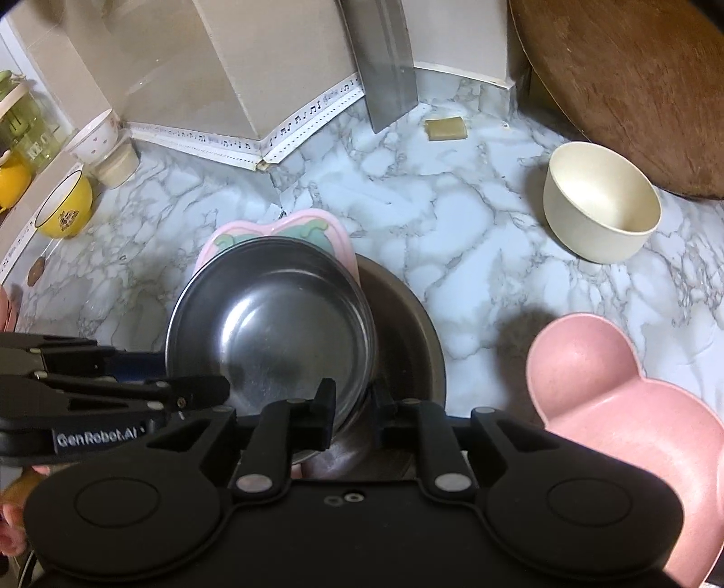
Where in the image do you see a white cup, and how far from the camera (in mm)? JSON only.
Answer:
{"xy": [95, 135], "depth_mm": 374}

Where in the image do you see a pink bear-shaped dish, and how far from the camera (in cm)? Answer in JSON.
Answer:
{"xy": [633, 406], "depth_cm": 14.2}

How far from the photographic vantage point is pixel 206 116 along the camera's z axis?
289 mm

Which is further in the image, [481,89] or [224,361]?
[481,89]

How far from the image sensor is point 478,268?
25.9 cm

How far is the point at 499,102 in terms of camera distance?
0.322 meters

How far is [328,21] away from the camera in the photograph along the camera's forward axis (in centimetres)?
24.6

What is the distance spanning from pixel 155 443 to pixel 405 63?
0.438 m

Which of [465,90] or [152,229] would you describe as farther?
[152,229]

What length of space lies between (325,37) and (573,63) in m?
0.255

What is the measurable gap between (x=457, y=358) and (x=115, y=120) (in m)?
0.636

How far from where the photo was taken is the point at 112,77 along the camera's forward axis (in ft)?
1.080

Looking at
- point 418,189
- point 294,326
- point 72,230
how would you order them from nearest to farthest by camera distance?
point 294,326, point 418,189, point 72,230

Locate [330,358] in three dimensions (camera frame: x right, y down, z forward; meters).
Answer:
(-0.012, 0.026, 0.171)

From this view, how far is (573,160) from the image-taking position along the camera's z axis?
9.49 inches

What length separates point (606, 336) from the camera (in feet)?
0.513

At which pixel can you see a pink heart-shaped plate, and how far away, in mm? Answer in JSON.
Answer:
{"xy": [316, 229], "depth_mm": 178}

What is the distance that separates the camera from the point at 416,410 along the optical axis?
0.321 ft

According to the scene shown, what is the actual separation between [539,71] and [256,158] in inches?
12.31

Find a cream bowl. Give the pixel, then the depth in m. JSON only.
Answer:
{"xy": [602, 204], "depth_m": 0.257}

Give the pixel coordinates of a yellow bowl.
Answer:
[62, 208]

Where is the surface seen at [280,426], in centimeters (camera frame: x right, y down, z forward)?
(-1.9, 3.1, 8.2)

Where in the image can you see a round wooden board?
(633, 80)
